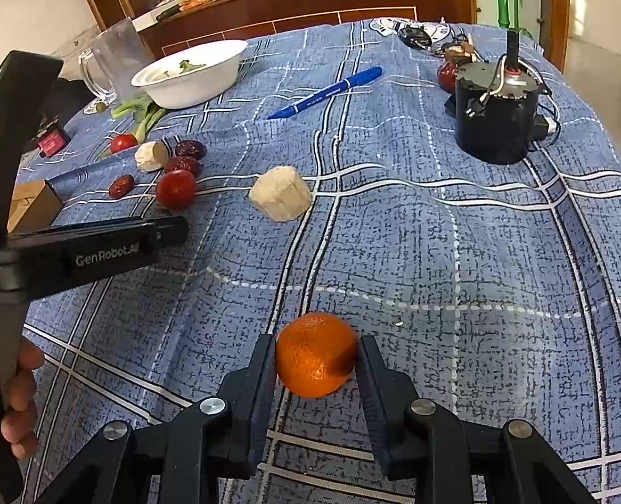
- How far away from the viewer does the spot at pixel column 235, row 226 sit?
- In camera coordinates, the spot at pixel column 235, row 226 has a depth of 199mm.
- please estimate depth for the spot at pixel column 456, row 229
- The estimated depth of the spot at pixel column 456, row 229 from the camera is 160mm.
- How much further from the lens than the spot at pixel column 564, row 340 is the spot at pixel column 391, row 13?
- In this image, the spot at pixel column 391, row 13 is behind the spot at pixel column 564, row 340 by roughly 547mm.
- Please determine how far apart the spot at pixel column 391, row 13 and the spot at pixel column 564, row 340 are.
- A string stretched from the spot at pixel column 391, row 13 to the spot at pixel column 564, row 340 would measure 856mm.
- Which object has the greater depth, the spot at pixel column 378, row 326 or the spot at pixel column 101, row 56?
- Of the two, the spot at pixel column 378, row 326 and the spot at pixel column 101, row 56, the farther is the spot at pixel column 101, row 56.
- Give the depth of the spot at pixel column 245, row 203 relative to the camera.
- In camera coordinates, the spot at pixel column 245, row 203 has a depth of 210mm.
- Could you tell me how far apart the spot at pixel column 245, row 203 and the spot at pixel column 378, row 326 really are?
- Taking depth into account, the spot at pixel column 245, row 203 and the spot at pixel column 378, row 326 are 121mm apart.
